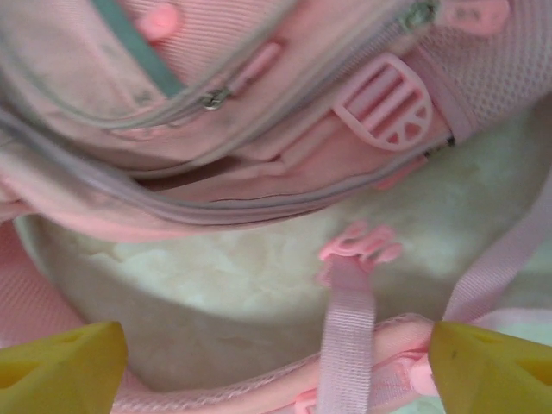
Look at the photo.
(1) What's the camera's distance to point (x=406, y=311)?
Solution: 16.8cm
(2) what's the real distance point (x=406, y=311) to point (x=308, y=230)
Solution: 6.4cm
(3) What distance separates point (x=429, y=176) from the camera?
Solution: 16.7cm
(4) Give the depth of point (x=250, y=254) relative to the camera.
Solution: 19.0cm
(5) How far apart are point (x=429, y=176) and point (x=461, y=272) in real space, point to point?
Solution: 4.9cm
